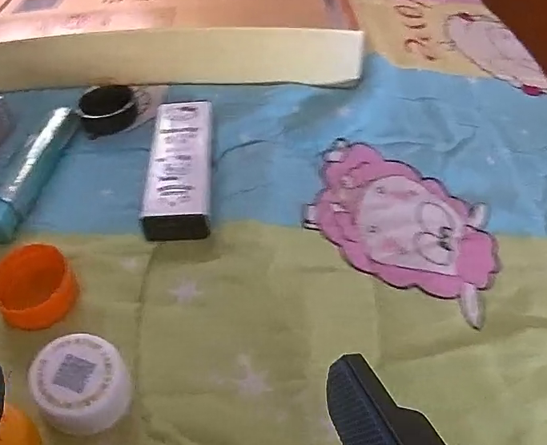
1. If you measured from the camera, how much farther would pixel 408,107 be than pixel 362,347?
1) 0.17 meters 2) 0.31 meters 3) 0.09 meters 4) 0.55 meters
3) 0.09 meters
2. What's the straight distance from pixel 363,146 over to pixel 348,196?
1) 0.03 meters 2) 0.07 meters
1) 0.03 meters
3. Say the depth of pixel 209,296.
1) 0.05 meters 2) 0.07 meters 3) 0.11 meters 4) 0.16 meters
4) 0.16 meters
4. How far into the scene is pixel 363,146, counting from the camera?
1) 0.12 meters 2) 0.22 meters 3) 0.07 meters
2) 0.22 meters
